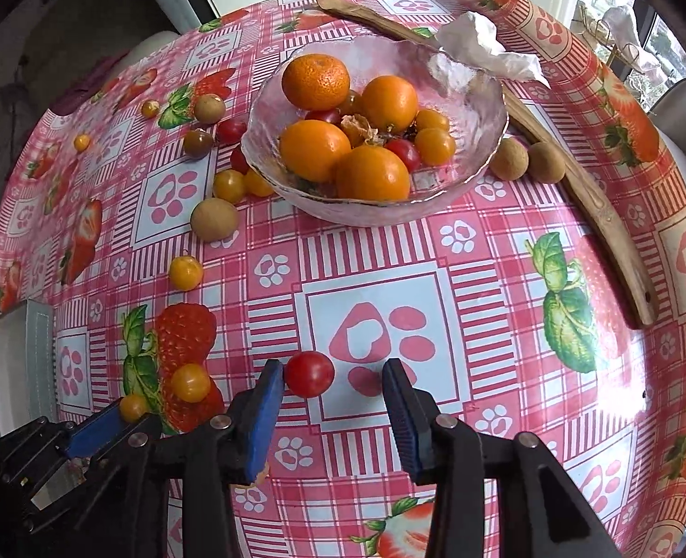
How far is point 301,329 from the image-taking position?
0.14 meters

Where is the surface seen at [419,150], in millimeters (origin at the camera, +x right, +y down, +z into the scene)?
(41, -69, 139)

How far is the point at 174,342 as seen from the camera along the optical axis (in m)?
0.15

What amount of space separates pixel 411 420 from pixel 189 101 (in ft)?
1.01

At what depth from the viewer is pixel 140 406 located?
0.408 feet

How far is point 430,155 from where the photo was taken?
13.8 cm

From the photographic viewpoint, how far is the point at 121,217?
0.601 feet

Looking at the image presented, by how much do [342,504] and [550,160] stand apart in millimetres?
215

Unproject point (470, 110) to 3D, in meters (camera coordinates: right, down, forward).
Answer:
(0.072, -0.095, 0.130)

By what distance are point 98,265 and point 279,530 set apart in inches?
9.28

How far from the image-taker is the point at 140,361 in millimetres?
145

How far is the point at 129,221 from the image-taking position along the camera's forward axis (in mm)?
180

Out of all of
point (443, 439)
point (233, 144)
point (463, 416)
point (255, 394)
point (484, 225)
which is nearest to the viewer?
point (443, 439)

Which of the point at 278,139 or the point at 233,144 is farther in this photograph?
the point at 233,144

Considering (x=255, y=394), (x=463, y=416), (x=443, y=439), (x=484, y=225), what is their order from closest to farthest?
(x=443, y=439) < (x=255, y=394) < (x=463, y=416) < (x=484, y=225)

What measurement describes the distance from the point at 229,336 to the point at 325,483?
3.60 inches

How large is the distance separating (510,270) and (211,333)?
0.535 ft

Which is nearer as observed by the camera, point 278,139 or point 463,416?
point 463,416

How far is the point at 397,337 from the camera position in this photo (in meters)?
0.13

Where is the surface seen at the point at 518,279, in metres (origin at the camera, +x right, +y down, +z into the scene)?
(0.091, -0.001, 0.129)

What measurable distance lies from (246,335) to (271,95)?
133mm

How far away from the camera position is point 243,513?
113 millimetres

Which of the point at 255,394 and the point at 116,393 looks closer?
the point at 255,394
